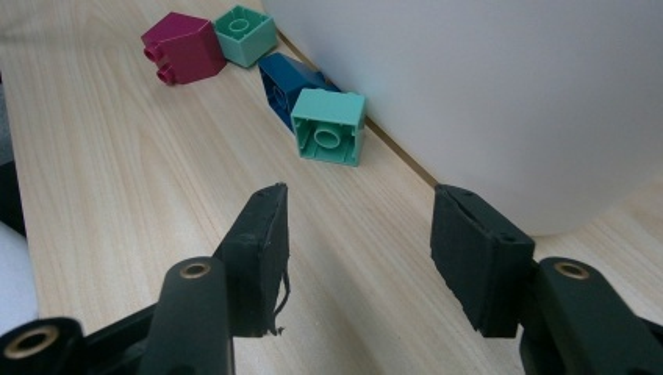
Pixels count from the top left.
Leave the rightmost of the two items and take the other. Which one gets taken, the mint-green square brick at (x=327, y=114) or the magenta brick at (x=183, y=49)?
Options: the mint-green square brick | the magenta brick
the magenta brick
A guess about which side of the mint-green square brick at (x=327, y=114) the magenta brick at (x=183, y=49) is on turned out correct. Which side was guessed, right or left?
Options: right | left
left
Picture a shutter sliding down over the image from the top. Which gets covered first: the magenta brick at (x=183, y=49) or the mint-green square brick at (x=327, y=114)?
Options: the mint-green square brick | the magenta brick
the magenta brick
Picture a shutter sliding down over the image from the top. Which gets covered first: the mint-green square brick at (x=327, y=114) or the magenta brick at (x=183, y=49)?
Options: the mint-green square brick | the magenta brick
the magenta brick
